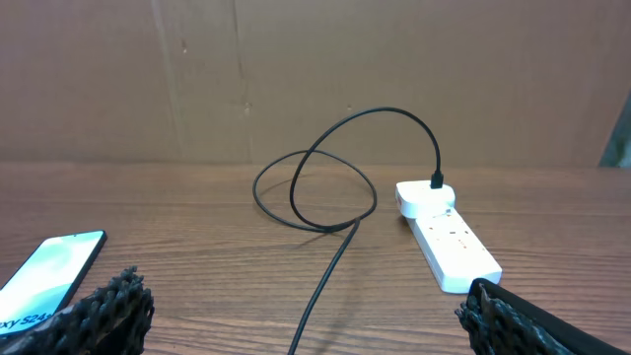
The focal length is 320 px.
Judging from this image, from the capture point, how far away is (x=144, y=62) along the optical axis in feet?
1.93

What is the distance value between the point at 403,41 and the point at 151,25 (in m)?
0.44

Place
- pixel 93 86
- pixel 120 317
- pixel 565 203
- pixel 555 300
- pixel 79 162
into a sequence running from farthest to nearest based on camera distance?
pixel 79 162 > pixel 93 86 > pixel 565 203 > pixel 555 300 > pixel 120 317

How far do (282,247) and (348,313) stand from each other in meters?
0.13

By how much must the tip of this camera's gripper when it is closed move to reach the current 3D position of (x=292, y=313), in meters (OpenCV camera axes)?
(-0.020, 0.099, 0.218)

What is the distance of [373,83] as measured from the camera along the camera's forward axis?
567mm

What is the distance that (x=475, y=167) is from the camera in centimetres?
60.4

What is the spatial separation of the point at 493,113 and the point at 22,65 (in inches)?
35.14

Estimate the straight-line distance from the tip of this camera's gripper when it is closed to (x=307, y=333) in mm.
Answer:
224

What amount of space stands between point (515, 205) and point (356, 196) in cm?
23.8

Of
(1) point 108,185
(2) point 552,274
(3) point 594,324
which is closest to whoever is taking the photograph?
(3) point 594,324

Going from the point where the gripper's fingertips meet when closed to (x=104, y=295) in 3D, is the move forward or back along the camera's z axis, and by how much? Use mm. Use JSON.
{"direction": "back", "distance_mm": 18}

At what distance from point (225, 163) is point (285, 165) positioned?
12.6cm

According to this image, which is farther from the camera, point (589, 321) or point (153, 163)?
point (153, 163)

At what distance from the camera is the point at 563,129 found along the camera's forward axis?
57.2 centimetres

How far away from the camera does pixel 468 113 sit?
1.887ft

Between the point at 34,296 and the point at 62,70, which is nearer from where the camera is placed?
the point at 34,296

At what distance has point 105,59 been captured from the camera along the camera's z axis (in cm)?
59.1

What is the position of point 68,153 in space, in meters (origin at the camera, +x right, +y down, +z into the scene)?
(-0.531, -0.049, 0.689)

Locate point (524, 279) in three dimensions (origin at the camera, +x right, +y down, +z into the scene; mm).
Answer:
(228, 112, 343)

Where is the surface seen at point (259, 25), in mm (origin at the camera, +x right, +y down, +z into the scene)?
(-90, -256, 541)

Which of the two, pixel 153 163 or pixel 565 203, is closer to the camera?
pixel 565 203

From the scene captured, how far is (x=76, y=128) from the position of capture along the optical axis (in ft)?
2.17

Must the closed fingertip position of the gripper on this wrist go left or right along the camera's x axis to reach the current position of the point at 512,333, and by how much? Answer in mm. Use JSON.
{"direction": "right", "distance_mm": 48}

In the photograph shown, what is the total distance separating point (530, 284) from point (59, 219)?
0.63 metres

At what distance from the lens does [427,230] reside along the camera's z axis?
0.39 meters

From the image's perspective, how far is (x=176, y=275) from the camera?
1.190ft
